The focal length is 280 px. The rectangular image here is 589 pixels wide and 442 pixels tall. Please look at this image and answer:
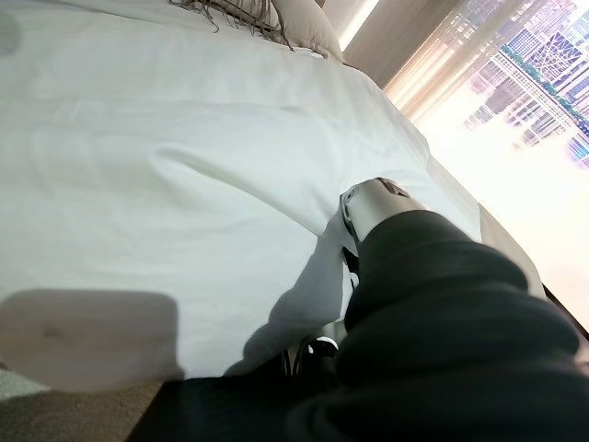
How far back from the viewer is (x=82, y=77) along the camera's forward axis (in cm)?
31.1

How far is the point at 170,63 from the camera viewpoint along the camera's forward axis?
0.410m

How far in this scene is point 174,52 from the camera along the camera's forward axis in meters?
0.432

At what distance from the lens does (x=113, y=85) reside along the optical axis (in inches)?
12.78

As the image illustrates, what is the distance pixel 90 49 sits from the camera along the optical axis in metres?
0.347

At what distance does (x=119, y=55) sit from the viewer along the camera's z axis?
0.362 m

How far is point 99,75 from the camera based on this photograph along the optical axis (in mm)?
323
